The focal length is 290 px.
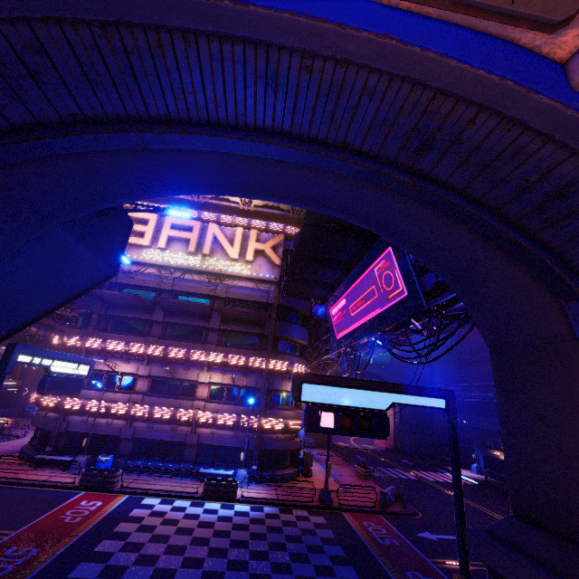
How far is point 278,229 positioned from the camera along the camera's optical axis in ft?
97.6

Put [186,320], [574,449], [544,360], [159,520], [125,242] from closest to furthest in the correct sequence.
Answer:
1. [574,449]
2. [544,360]
3. [125,242]
4. [159,520]
5. [186,320]

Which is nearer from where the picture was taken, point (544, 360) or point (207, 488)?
point (544, 360)

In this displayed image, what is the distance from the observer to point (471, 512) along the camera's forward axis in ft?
71.6

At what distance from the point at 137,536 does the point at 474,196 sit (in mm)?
18572

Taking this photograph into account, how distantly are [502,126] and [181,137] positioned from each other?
5595mm

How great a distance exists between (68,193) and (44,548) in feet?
46.9

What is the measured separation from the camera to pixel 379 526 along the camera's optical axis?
17.5 m

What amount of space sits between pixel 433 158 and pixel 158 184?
265 inches

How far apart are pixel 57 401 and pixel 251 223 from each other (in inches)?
858

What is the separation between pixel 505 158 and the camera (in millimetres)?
4965

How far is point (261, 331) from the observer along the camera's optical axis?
2669 cm

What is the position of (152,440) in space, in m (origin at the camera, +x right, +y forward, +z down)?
(-10.84, 22.89, 11.91)

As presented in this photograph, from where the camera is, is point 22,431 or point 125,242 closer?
point 125,242

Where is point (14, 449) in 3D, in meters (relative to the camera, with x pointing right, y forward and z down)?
(-23.38, 24.66, 13.60)

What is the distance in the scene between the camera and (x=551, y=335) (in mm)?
6371

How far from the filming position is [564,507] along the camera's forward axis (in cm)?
566

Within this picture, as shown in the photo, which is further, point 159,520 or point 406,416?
point 406,416

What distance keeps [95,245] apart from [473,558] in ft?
75.3

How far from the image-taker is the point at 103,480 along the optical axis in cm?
1820

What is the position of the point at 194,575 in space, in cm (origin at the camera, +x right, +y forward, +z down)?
(-362, 1099, 1087)

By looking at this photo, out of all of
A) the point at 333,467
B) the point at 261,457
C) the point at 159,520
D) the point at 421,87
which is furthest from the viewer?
the point at 333,467

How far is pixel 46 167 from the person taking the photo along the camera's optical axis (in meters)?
6.30
